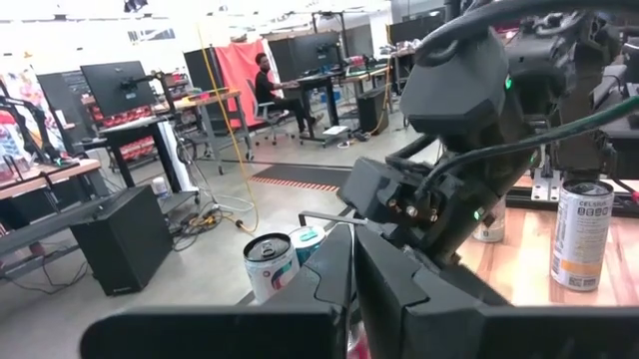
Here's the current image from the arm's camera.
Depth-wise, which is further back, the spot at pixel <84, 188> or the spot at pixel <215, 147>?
spot at pixel <215, 147>
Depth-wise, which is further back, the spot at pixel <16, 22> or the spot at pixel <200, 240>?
spot at pixel <16, 22>
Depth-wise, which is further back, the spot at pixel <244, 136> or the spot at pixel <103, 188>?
spot at pixel <244, 136>
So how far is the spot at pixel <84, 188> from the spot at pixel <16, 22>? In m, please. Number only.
2.70
